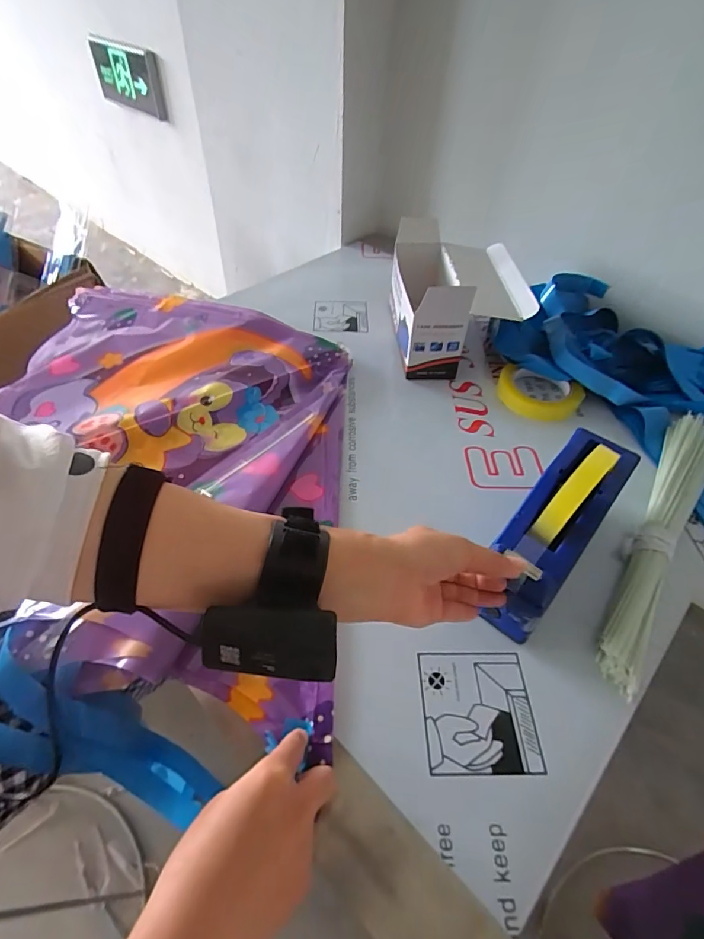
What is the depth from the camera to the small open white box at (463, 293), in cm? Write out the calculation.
Opposite edges: (435, 220), (435, 379)
Real span across the view ≈ 24.1 cm
Span in the image = 379 - 220 = 159 px
Focal length ≈ 460 px
Distance from the camera = focal length * real span / span in the image = 460 * 24.1 / 159 = 69.7 cm
